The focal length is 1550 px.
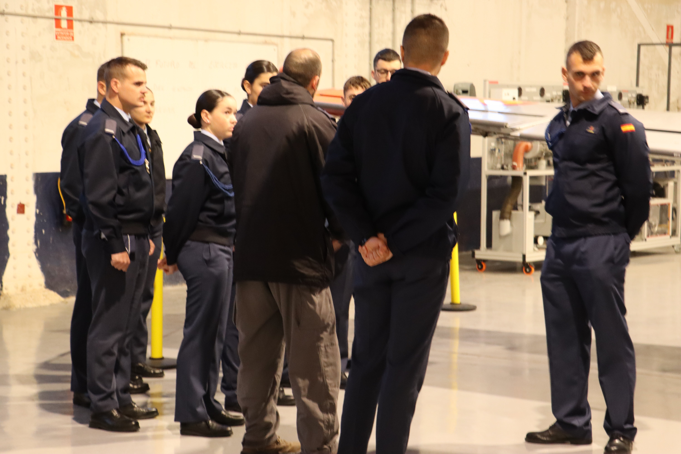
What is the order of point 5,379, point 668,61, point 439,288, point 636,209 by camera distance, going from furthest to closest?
1. point 668,61
2. point 5,379
3. point 636,209
4. point 439,288

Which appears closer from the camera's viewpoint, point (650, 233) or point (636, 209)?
point (636, 209)

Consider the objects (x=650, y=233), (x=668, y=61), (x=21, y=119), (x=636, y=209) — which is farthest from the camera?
(x=668, y=61)

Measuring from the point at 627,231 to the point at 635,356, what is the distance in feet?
11.1

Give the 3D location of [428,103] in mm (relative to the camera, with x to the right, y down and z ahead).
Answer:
(322, -450, 5646)

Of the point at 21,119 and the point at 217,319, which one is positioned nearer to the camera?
the point at 217,319

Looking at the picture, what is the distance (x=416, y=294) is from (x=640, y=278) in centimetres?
1270

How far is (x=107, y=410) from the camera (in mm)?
8073

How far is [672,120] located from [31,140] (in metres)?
6.37

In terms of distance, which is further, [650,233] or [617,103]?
[650,233]

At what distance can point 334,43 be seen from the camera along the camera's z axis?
19190mm

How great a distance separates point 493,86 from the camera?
19556 mm

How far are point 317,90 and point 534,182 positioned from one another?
470cm

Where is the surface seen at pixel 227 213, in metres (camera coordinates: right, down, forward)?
(-0.58, -0.07, 7.96)

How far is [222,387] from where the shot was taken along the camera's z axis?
883 cm

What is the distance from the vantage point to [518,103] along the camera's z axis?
13.8 meters

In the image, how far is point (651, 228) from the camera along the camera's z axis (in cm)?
2118

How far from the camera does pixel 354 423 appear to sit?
5.97 metres

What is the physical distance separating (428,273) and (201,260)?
7.36 feet

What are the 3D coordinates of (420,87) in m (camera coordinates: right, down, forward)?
(0.29, -0.52, 5.72)

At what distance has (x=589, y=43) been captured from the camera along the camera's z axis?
765 cm

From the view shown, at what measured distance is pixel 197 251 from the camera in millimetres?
7792

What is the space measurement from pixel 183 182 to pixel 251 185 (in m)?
1.03
